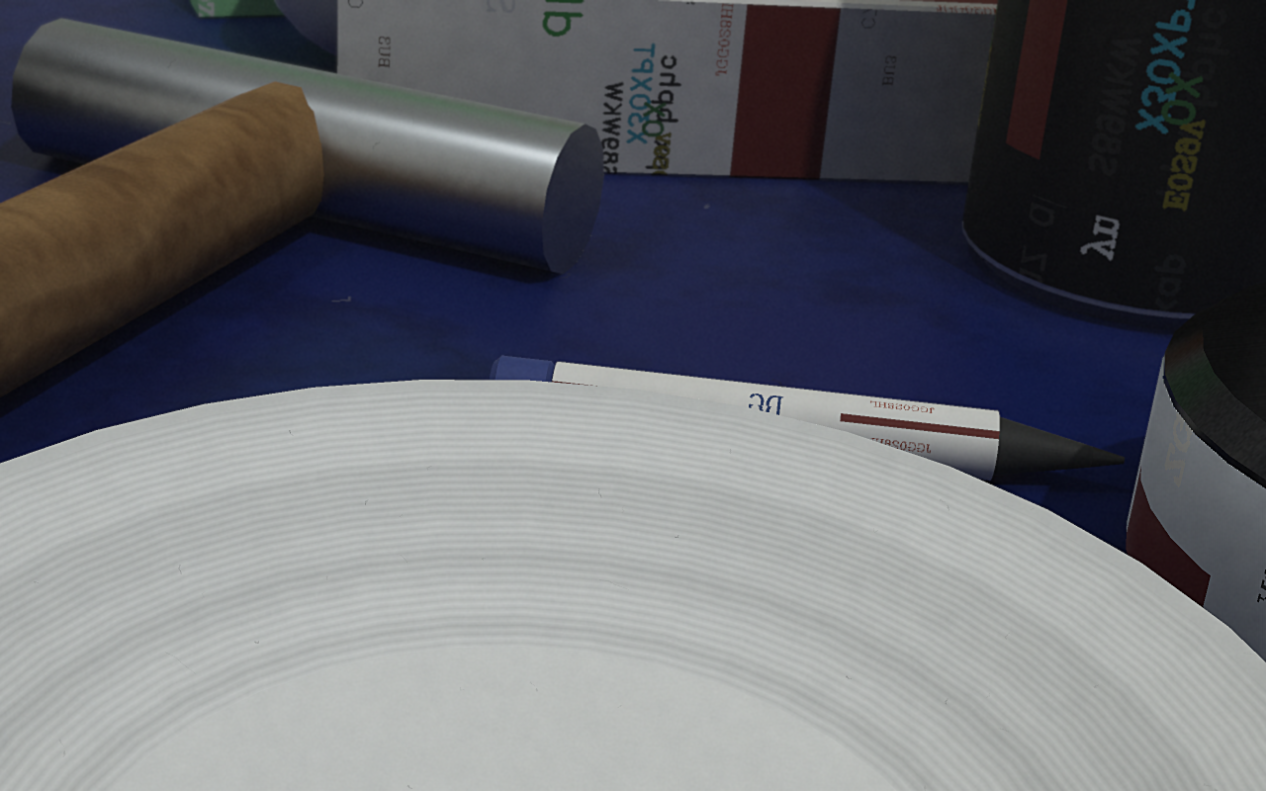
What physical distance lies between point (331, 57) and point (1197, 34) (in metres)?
0.213

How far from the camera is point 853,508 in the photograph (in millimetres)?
232

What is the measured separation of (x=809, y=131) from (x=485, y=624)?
18.7 centimetres

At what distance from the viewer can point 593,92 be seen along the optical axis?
37.6 cm

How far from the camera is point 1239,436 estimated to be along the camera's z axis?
0.223 meters

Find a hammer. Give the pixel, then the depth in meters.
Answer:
(250, 177), 0.315 meters

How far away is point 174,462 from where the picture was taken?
8.92 inches

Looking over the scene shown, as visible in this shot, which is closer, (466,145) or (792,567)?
(792,567)

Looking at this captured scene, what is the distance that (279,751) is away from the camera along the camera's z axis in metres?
0.203

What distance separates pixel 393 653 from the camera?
221mm

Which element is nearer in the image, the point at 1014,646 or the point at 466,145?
the point at 1014,646

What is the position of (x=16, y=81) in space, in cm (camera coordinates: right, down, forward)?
(-11.5, -5.9, 35.4)

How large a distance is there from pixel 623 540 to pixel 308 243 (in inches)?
5.11

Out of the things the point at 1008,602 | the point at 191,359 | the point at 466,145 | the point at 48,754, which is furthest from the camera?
the point at 466,145

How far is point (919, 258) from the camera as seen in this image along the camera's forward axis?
1.168 ft

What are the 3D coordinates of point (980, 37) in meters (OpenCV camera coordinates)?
(0.070, -0.072, 0.381)

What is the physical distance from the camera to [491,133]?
327mm

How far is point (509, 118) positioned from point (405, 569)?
0.404 ft
